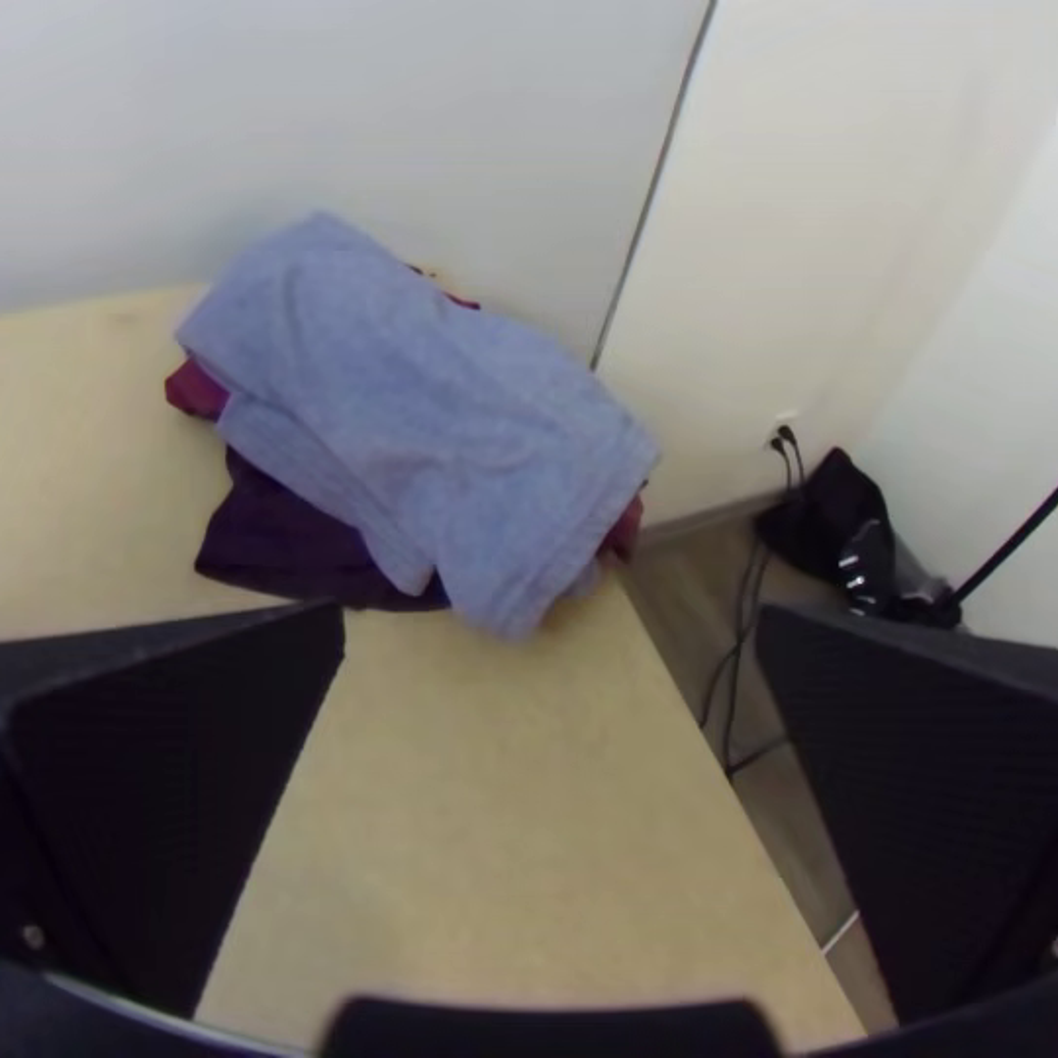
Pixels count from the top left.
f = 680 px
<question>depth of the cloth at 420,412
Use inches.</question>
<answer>13.9 inches</answer>
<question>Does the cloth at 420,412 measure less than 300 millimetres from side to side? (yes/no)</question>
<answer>yes</answer>
